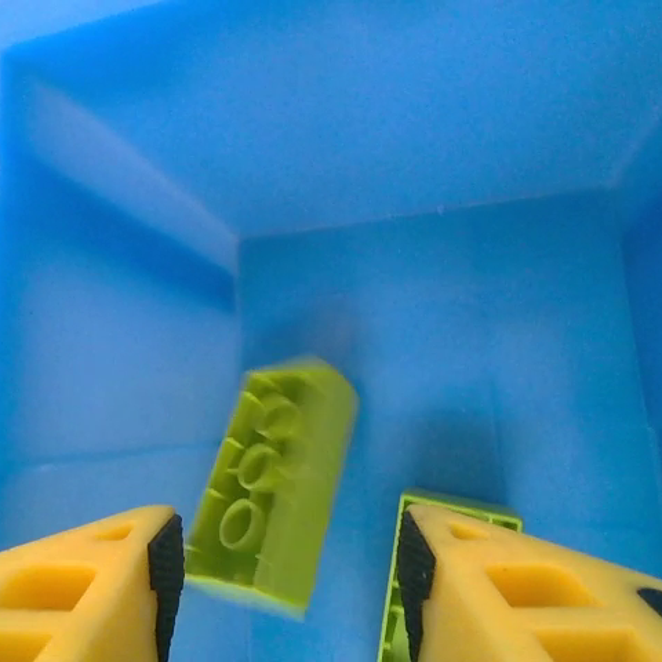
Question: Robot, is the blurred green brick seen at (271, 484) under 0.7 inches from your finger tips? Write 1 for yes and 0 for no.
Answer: 0

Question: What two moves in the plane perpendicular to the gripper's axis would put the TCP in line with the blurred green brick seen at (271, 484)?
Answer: left by 0.2 inches, down by 1.0 inches

